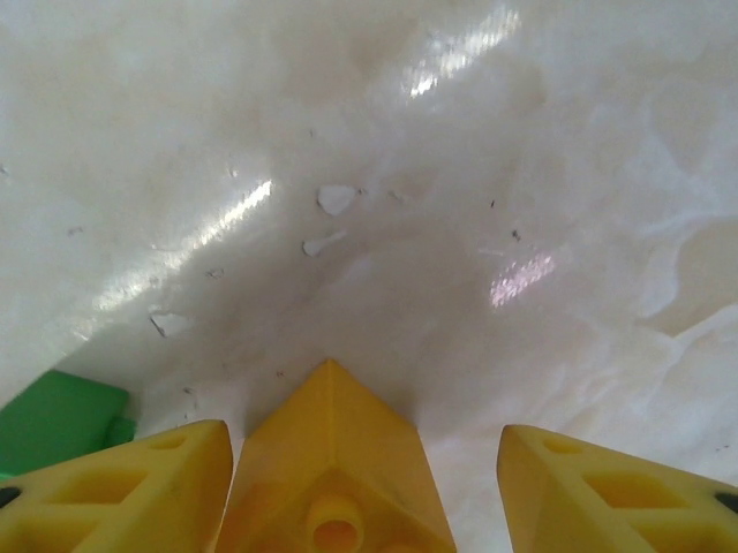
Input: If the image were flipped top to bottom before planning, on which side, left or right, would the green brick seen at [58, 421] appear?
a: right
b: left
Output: b: left
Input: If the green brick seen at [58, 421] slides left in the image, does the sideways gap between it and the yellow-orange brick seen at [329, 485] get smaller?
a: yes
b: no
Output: b: no
